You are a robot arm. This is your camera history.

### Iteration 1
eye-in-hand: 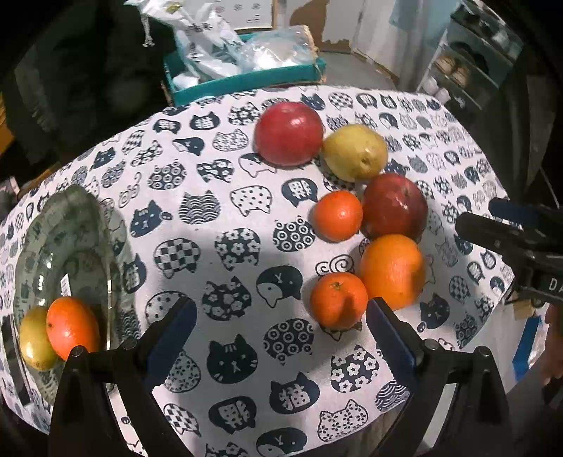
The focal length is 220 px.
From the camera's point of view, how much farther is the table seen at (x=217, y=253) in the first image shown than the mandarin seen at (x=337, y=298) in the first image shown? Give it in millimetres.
approximately 35 millimeters


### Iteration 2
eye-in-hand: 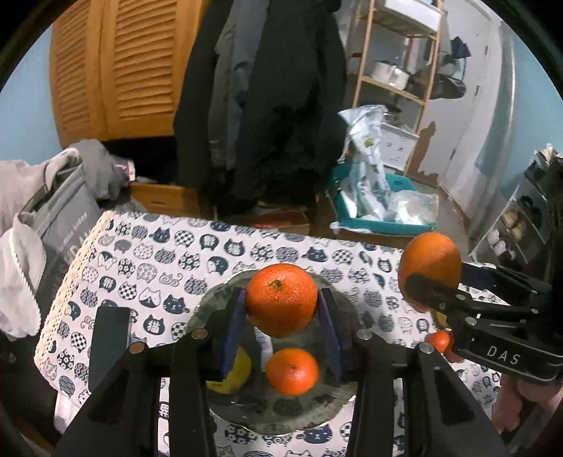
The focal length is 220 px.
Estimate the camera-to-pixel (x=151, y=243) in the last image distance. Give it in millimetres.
approximately 376 millimeters


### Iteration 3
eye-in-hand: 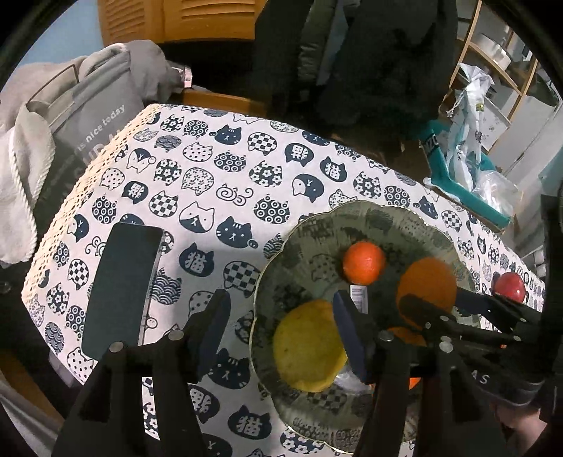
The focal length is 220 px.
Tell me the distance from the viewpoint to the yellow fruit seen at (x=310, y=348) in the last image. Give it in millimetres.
approximately 134 millimeters


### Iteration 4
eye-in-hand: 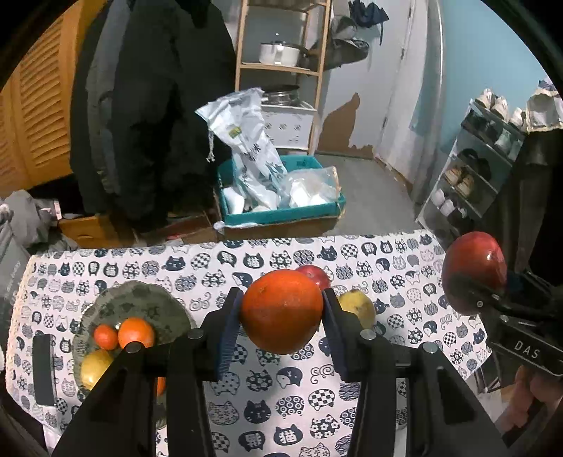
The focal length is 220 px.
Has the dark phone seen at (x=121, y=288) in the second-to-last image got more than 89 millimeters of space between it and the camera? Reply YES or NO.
YES

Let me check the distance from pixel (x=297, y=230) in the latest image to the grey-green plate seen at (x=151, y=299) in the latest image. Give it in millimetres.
approximately 428 millimeters

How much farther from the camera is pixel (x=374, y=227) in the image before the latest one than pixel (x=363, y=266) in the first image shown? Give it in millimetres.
91 millimeters

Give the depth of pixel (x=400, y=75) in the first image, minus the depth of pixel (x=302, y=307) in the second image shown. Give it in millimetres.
850 millimeters

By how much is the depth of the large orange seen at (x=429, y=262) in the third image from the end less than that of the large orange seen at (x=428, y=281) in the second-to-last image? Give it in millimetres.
20 millimeters

